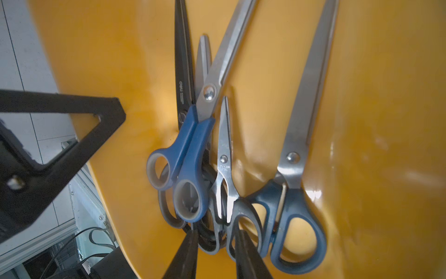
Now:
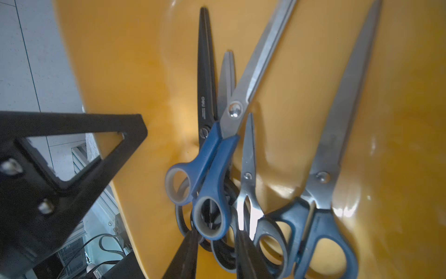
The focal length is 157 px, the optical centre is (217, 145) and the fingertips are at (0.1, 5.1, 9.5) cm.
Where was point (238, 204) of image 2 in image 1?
[215, 187]
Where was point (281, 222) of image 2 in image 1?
[257, 204]
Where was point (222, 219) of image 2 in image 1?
[200, 200]
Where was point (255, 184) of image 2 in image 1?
[231, 167]
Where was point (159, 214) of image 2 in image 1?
[141, 199]
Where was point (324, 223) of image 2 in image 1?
[295, 202]
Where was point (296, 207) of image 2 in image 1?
[270, 188]
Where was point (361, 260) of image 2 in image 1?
[329, 238]
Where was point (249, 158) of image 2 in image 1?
[224, 141]
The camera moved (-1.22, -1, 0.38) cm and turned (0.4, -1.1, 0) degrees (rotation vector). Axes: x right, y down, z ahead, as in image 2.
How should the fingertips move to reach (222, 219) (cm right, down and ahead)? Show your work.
Match in image 1: (200, 200)
Lens distortion: small, but non-square pixels can throw off triangulation
Depth ≈ 11.1 cm
Right of the camera ≈ 0.4 cm
Down from the camera ≈ 4.9 cm
Offset = (right, down, depth) − fingertips = (0.4, 4.9, 11.1) − (0.1, 5.1, 9.5) = (0.3, -0.2, 1.6) cm
Between the fingers? maybe
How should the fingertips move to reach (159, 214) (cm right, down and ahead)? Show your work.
Match in image 1: (141, 199)
Lens distortion: small, but non-square pixels can throw off triangulation
Depth ≈ 13.9 cm
Right of the camera ≈ -5.2 cm
Down from the camera ≈ 5.7 cm
Offset = (right, down, depth) − fingertips = (-5.2, 5.7, 13.9) − (0.1, 5.1, 9.5) = (-5.3, 0.6, 4.4) cm
Between the fingers? no
